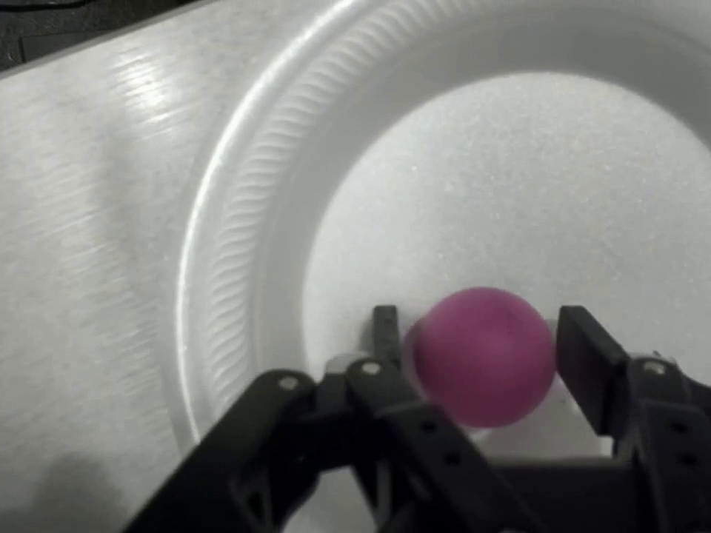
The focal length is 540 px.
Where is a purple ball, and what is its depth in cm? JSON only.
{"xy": [484, 357], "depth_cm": 14.1}
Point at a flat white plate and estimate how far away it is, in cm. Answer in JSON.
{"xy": [566, 177], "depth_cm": 17.0}
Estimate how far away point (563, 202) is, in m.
0.171
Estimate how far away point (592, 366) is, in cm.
14.0
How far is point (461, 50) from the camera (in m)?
0.157
